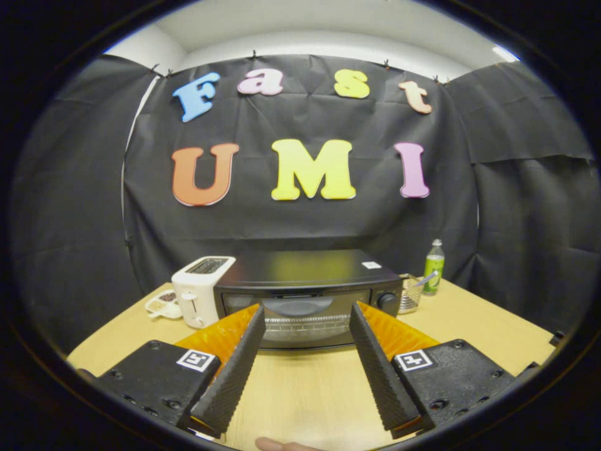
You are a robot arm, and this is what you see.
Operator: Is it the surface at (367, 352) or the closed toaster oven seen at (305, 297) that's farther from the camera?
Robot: The closed toaster oven seen at (305, 297)
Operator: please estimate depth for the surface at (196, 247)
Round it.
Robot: 0.73 m
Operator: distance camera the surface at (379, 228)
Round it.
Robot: 0.77 m
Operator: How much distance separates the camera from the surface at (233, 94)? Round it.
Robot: 0.74 m
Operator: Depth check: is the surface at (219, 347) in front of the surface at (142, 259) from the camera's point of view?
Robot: Yes
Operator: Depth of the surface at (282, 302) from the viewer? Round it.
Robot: 0.29 m
